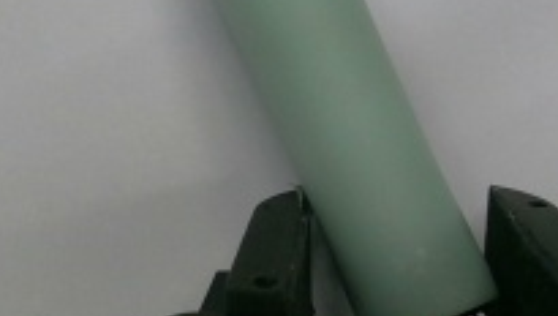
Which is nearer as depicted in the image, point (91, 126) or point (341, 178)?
point (341, 178)

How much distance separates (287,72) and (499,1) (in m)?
0.058

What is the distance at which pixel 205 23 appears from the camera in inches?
4.94

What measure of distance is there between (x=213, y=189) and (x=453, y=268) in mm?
52

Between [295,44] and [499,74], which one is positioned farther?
[499,74]

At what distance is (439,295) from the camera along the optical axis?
0.264 feet

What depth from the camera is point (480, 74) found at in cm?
12.3

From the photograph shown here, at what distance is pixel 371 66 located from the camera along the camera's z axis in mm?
97

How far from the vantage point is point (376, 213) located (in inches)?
3.58

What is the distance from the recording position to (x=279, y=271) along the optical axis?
7.3 cm

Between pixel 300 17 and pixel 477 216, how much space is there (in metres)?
0.053

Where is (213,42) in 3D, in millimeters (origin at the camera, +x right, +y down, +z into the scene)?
(-13, -23, 124)

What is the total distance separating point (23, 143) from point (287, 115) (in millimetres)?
53

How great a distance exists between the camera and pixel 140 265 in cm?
11.2

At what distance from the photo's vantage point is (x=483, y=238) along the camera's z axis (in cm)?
11.4

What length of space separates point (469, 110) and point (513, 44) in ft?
0.061

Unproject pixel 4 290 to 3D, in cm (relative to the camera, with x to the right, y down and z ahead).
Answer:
(-5.0, 2.4, 11.1)

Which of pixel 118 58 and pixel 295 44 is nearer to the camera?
pixel 295 44

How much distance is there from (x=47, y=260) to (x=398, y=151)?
68 mm

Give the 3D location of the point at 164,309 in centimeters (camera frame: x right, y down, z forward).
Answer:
(-2.1, 2.8, 11.0)

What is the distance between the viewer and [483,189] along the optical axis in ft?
0.383
